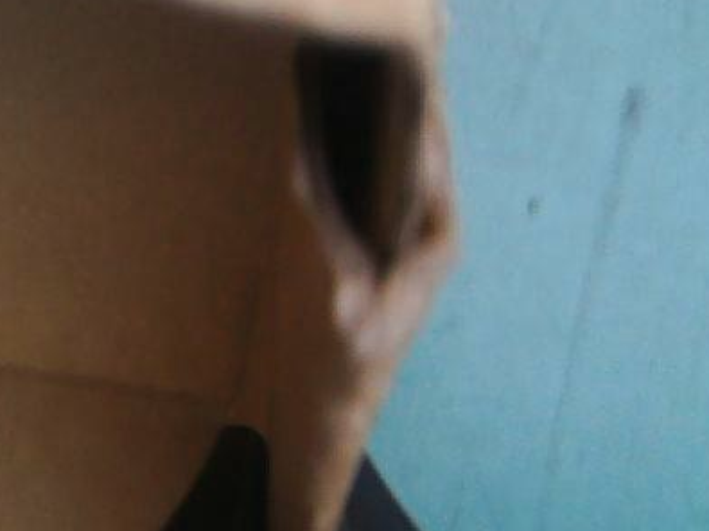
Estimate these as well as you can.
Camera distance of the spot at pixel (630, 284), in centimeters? Approximately 24.3 cm.
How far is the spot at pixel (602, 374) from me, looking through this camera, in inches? Somewhere near 9.6 in.
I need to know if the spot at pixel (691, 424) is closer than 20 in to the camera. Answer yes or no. yes
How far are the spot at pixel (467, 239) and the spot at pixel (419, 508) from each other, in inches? Approximately 2.9 in.
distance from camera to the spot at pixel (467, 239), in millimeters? Approximately 237 mm.
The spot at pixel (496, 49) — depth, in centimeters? I'd estimate 23.3 cm.
